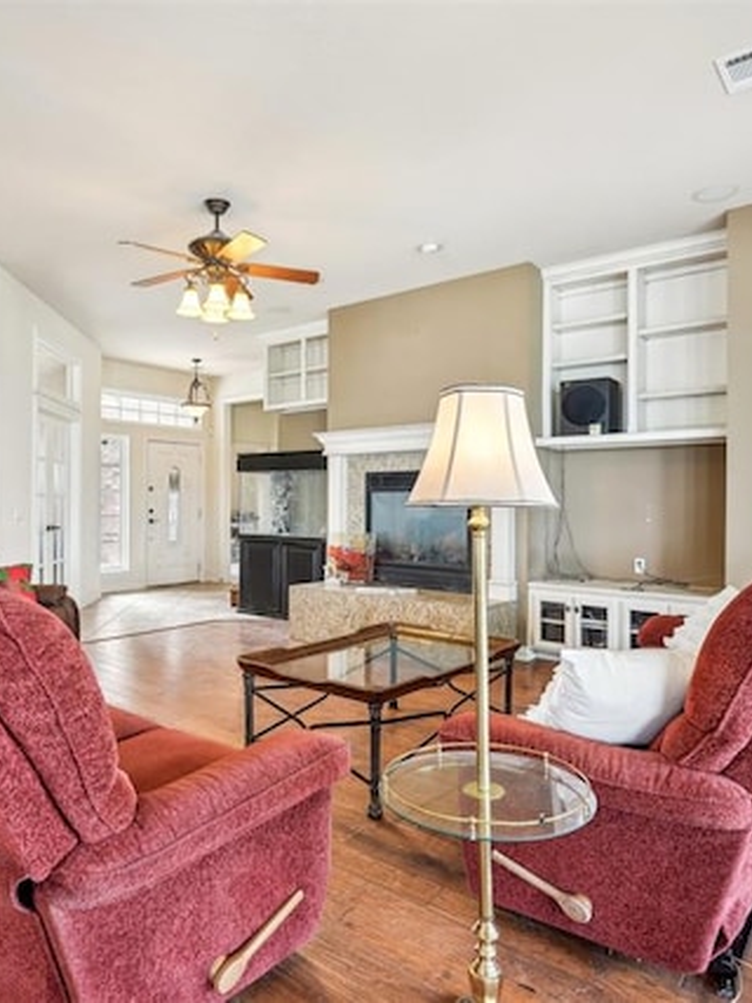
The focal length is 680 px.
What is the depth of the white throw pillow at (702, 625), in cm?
220.9
